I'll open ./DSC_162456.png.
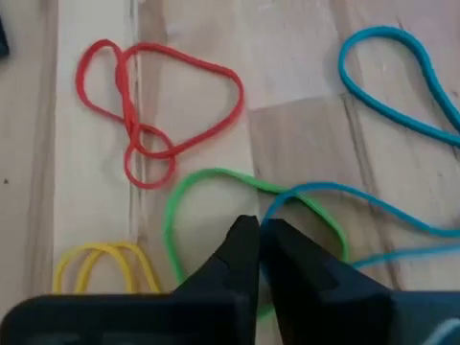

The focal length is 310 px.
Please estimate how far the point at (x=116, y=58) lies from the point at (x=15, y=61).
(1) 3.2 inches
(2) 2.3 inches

(2)

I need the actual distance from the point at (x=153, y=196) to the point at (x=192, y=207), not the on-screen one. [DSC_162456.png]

0.7 inches.

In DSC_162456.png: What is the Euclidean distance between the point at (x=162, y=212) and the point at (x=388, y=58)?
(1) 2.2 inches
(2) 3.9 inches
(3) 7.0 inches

(2)

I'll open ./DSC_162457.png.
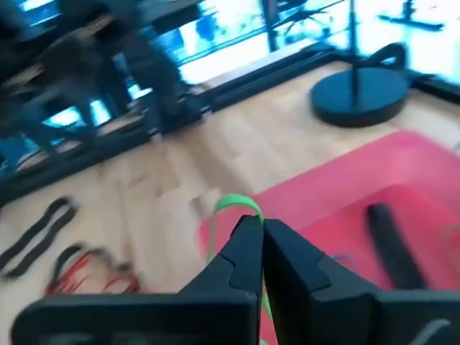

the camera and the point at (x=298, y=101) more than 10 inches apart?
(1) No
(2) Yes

(2)

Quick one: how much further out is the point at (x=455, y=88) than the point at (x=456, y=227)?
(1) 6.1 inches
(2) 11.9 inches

(1)

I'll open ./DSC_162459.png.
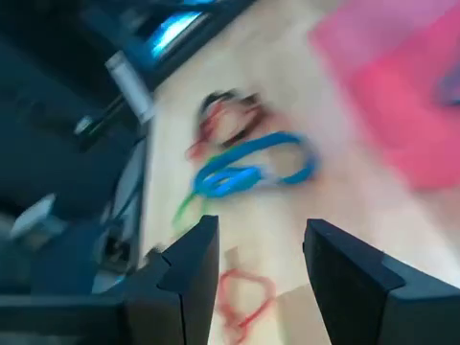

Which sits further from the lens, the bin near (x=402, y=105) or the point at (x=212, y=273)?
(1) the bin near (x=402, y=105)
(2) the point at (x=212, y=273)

(1)

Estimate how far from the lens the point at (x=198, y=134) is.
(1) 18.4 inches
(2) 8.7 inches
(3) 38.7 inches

(1)

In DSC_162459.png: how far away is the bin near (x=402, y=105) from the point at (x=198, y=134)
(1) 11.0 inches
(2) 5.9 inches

(1)

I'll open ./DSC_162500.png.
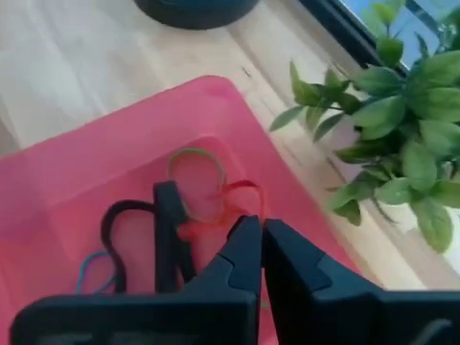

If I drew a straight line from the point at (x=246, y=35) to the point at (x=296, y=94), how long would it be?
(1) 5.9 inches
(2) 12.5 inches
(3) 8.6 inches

(1)

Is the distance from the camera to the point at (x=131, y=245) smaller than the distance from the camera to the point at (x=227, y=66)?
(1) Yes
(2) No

(1)

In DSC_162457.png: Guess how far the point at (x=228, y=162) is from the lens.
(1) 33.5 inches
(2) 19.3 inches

(2)

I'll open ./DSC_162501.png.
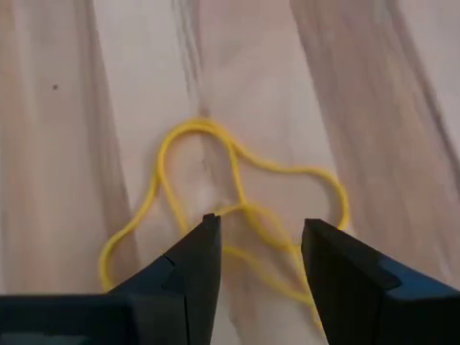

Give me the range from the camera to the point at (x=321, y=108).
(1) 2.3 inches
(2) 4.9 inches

(2)

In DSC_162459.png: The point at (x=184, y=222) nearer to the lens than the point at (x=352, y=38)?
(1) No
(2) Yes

(1)

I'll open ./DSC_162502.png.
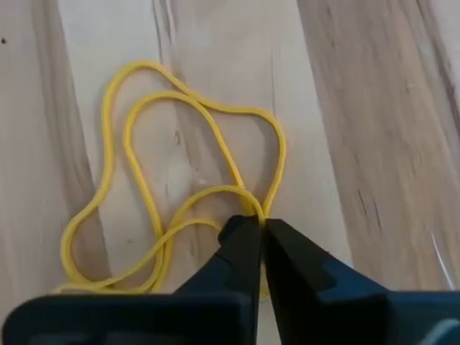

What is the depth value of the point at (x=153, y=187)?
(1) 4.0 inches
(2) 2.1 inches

(1)

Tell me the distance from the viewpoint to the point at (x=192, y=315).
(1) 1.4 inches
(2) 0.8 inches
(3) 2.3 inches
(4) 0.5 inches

(1)

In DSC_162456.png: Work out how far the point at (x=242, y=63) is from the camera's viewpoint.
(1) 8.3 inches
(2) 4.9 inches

(2)

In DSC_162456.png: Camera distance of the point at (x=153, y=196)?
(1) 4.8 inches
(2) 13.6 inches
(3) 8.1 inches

(1)

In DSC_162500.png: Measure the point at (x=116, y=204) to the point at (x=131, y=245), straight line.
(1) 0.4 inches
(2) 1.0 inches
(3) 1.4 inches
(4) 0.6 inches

(3)

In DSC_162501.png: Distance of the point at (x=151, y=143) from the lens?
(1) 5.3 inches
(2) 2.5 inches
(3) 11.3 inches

(1)

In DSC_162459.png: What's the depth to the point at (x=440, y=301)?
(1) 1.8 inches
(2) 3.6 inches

(1)

